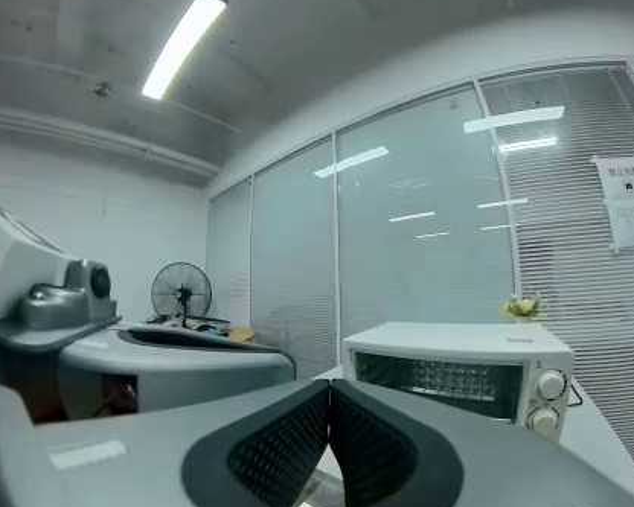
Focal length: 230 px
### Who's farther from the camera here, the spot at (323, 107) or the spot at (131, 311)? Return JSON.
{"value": "spot at (131, 311)"}

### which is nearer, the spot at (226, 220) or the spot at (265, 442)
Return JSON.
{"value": "spot at (265, 442)"}

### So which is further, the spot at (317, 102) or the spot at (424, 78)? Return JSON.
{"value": "spot at (317, 102)"}

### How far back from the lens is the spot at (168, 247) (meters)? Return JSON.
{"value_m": 2.82}

